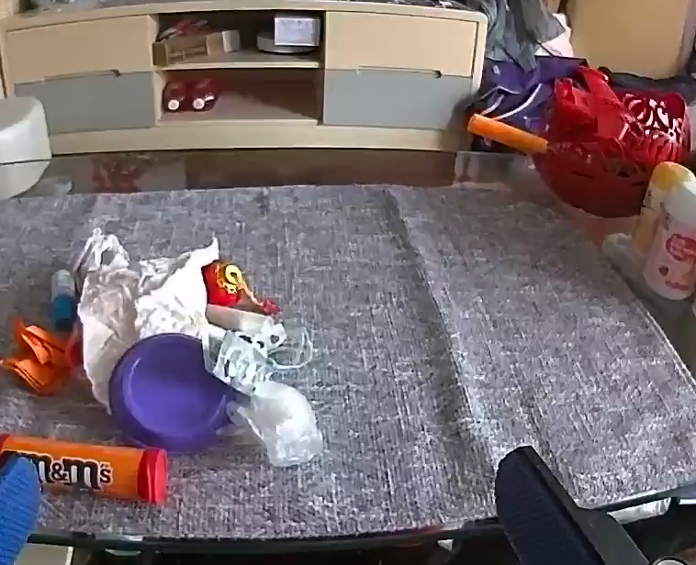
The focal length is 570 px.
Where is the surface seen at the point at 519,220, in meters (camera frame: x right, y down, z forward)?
(0.182, -0.065, 0.578)

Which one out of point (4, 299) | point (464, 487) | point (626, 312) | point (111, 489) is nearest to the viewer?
point (111, 489)

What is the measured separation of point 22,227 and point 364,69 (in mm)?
1294

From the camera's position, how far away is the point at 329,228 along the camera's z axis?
1.743 ft

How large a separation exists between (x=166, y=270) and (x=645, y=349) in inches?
15.02

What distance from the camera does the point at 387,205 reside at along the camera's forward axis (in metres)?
0.57

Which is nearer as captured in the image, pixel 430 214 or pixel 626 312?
pixel 626 312

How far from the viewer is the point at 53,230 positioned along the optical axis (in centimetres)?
49.5

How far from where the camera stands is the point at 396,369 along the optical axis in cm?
38.1

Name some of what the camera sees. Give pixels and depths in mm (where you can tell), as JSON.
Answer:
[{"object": "TV cabinet", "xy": [246, 74], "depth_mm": 1757}, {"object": "red packet", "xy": [232, 285], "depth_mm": 410}, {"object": "red basket", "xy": [613, 148], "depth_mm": 546}, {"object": "orange wrapper", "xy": [39, 359], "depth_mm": 322}, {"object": "clear plastic wrapper", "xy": [283, 423]}, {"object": "purple bowl", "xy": [173, 391], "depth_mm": 310}]

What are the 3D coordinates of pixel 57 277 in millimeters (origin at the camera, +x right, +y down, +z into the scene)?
(-228, -5, 405)

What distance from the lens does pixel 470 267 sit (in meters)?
0.49

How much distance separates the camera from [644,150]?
526 mm

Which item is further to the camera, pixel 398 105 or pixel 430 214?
pixel 398 105

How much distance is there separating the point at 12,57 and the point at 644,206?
1.68 metres

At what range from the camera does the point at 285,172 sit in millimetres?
635

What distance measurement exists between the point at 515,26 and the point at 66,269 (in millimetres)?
1687

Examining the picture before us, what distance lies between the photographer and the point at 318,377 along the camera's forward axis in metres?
0.37
